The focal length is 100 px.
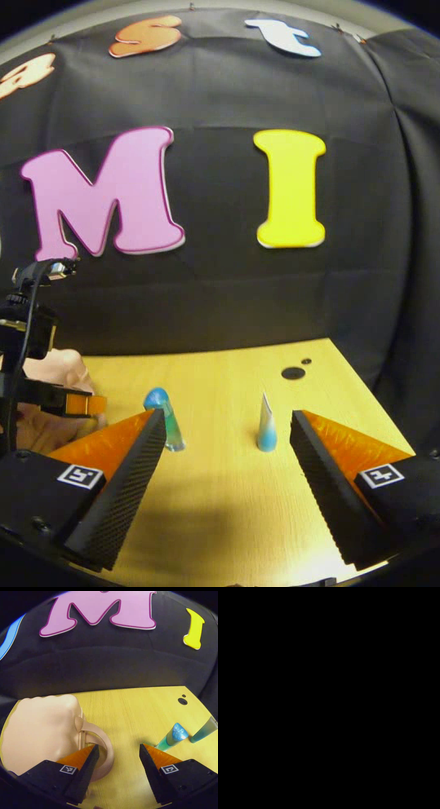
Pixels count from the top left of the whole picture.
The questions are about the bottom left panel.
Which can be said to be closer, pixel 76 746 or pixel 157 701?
pixel 76 746

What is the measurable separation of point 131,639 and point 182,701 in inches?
15.96

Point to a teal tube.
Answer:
[202,731]

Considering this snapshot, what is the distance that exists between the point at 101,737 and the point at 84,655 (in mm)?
279

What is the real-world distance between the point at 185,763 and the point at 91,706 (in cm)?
37.7

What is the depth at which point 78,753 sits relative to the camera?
107 millimetres

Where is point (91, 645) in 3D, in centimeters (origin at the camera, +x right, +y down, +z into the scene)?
(-5.8, -19.0, 25.1)

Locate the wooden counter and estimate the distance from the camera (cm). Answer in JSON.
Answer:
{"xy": [131, 712], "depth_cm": 36.3}

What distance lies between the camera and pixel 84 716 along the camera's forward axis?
0.279 meters

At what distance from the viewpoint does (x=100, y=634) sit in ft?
0.725

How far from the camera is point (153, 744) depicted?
246 mm

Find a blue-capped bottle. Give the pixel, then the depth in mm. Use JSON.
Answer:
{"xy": [172, 737], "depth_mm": 138}

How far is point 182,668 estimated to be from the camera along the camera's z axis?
0.345 m

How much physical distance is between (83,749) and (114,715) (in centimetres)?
24.2

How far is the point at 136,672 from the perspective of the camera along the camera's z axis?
1.235 feet

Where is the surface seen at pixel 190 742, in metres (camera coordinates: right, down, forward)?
(0.279, 0.170, 0.216)

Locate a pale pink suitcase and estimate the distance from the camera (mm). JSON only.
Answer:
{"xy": [40, 733], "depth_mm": 136}

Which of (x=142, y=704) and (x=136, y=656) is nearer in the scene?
(x=136, y=656)

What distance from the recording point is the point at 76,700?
24.1cm

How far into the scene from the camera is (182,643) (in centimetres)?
23.4
